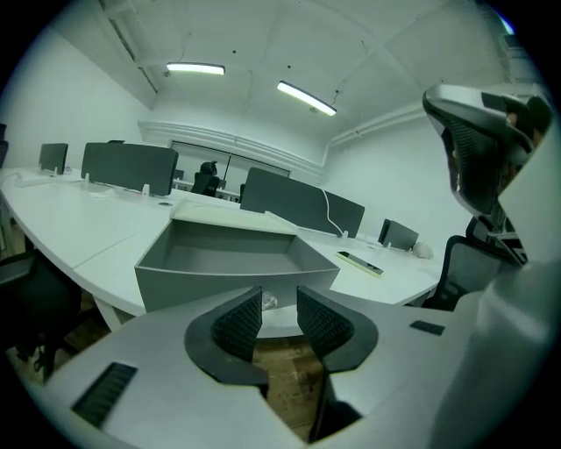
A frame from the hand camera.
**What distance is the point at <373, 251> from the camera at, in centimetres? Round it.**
69

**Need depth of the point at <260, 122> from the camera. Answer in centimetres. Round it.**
290

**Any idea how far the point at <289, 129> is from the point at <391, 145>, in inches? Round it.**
97

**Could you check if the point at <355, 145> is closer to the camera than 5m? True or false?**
True.

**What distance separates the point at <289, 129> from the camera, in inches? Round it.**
122

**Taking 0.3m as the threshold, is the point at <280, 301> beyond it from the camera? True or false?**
False.

